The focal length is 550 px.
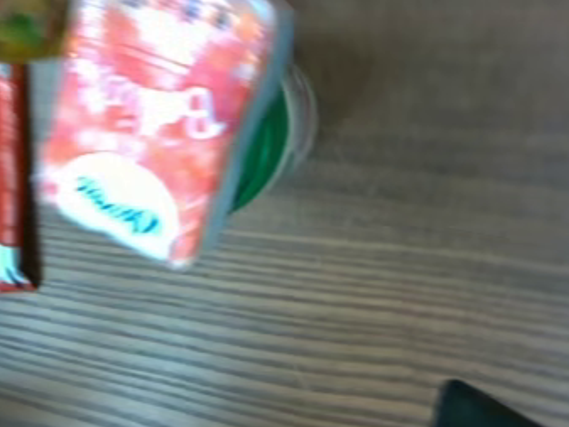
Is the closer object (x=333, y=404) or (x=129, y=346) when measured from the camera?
(x=333, y=404)

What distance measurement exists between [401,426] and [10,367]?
0.224 meters

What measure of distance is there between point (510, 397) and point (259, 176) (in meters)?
0.157

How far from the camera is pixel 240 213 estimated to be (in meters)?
0.256

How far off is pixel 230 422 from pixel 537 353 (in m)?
0.144

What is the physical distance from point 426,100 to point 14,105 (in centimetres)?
19.7

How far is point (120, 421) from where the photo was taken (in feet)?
0.988

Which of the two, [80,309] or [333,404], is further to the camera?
[80,309]

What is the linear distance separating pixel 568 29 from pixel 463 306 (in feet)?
0.364

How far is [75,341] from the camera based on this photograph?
11.67 inches

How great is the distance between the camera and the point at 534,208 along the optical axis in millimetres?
229

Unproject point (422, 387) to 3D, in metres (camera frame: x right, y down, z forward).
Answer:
(0.059, 0.076, 0.256)

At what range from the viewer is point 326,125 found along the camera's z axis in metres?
0.238

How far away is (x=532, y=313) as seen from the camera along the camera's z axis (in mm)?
238

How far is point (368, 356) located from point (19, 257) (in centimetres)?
18.8

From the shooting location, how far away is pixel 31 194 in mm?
282

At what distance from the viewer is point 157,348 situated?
284mm

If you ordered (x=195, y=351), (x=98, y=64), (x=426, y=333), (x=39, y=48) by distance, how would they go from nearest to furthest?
1. (x=98, y=64)
2. (x=39, y=48)
3. (x=426, y=333)
4. (x=195, y=351)

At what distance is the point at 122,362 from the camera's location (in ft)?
0.956

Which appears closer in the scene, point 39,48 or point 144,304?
point 39,48

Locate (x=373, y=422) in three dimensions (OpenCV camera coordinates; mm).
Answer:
(40, 96, 265)

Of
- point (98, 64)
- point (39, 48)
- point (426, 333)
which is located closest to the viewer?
point (98, 64)

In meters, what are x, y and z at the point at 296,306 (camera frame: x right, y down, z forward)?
(0.004, 0.043, 0.260)
